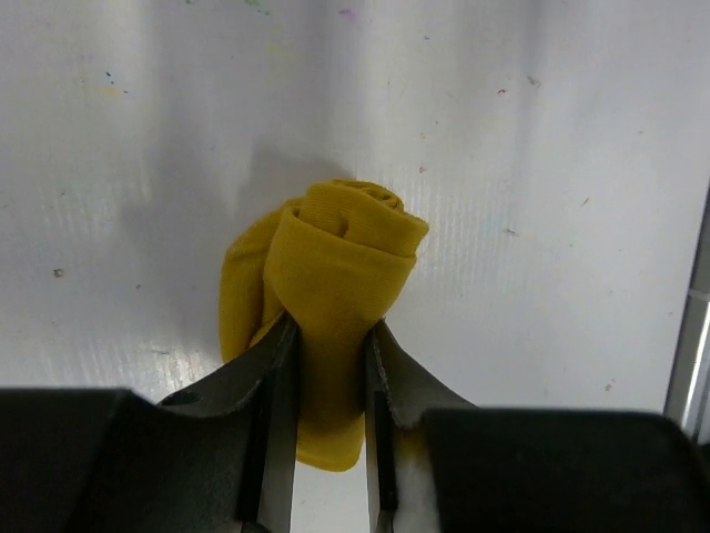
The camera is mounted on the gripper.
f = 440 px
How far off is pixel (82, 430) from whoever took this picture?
Roughly 33 millimetres from the viewpoint.
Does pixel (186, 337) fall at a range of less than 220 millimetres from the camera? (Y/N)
Y
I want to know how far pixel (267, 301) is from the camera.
Somewhere near 131 millimetres.
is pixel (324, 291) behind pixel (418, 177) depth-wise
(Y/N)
N
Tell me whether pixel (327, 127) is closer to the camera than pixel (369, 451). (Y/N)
N
